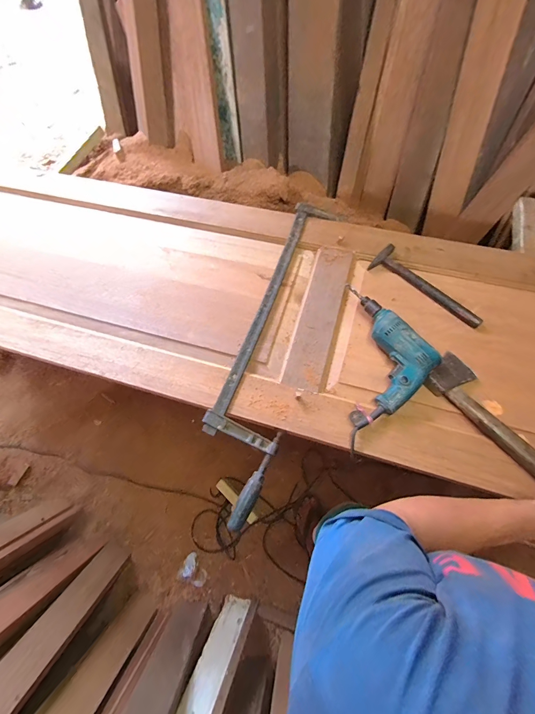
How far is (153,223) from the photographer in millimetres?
953

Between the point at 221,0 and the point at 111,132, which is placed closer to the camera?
the point at 221,0

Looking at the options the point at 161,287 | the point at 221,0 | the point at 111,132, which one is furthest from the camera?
the point at 111,132

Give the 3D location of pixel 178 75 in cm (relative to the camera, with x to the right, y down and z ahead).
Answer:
(-31.1, -98.4, 113.5)

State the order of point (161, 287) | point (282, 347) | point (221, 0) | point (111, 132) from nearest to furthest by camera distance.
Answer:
point (282, 347) < point (161, 287) < point (221, 0) < point (111, 132)

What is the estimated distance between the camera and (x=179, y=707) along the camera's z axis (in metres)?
0.911

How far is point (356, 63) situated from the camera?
1.047 m

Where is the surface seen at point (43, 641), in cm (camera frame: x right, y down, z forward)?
(-69.3, 87.7, 100.1)

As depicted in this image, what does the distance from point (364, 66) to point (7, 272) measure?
4.120 ft

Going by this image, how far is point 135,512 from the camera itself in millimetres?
1464

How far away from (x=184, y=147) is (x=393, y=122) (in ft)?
2.486

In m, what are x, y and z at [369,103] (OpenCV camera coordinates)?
(0.343, -0.856, 1.095)

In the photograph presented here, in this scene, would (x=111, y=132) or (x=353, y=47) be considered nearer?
(x=353, y=47)

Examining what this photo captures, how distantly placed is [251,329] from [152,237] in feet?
1.451

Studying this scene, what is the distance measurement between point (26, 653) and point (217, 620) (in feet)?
1.900

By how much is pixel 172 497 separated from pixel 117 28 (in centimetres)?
193.5

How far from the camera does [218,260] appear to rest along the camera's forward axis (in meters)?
0.889

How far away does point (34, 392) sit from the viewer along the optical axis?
5.183 ft

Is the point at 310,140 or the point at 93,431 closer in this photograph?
the point at 310,140

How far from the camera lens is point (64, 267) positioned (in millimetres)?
916

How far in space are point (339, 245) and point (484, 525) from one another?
2.267ft

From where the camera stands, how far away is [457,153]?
1072mm

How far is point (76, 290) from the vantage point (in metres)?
0.875
